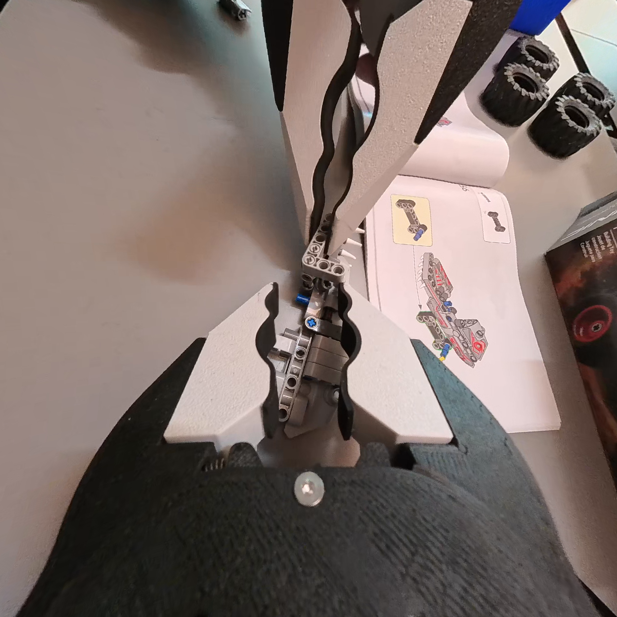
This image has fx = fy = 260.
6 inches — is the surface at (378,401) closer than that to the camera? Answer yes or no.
yes
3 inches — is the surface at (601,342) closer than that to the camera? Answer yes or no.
no
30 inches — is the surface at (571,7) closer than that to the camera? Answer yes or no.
yes
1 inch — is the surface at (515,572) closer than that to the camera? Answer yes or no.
no
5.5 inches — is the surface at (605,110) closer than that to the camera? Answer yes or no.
no
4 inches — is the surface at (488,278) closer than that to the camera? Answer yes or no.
no
